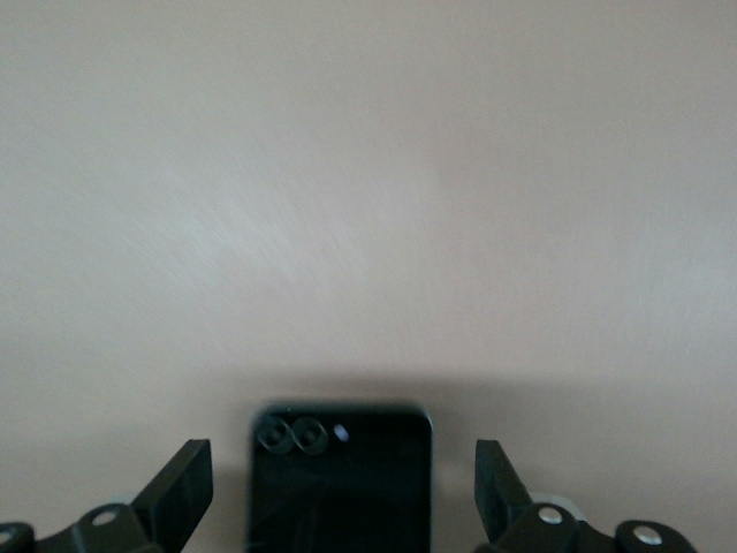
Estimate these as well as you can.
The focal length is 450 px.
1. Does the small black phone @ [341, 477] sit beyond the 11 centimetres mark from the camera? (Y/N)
Y
